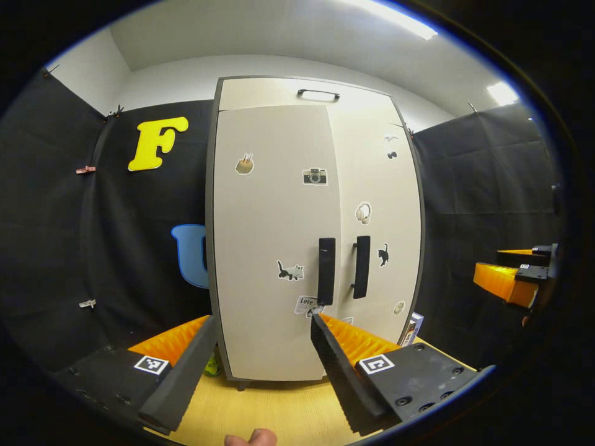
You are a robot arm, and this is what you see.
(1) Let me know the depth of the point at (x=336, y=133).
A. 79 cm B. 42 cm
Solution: B
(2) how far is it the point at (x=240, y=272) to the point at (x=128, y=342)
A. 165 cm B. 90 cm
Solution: B
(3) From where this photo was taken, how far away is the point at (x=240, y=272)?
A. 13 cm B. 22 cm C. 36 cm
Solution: C
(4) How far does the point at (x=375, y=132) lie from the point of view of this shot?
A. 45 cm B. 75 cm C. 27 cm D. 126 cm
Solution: A
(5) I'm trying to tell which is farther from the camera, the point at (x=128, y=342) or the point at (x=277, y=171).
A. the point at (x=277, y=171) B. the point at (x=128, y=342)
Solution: B
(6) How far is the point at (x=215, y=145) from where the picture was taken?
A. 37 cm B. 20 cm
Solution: A
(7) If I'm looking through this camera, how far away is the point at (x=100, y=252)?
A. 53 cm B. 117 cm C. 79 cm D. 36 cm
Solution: A
